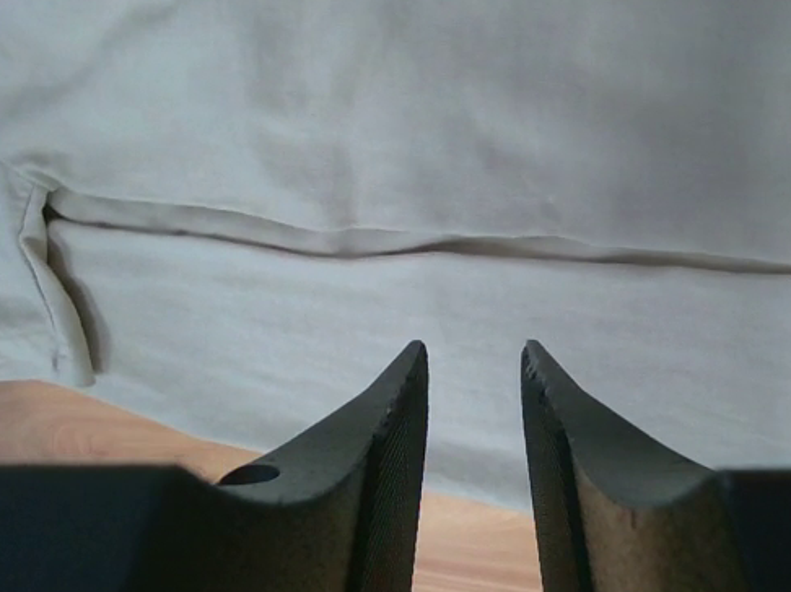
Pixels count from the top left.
Input: Left/right offset of the cloth at (503, 251) with respect to the end effector?
Output: right: 0.8 cm
Input: Could you estimate how far the cloth at (503, 251) is from the camera?
[A] 19.5 cm
[B] 13.1 cm
Output: [A] 19.5 cm
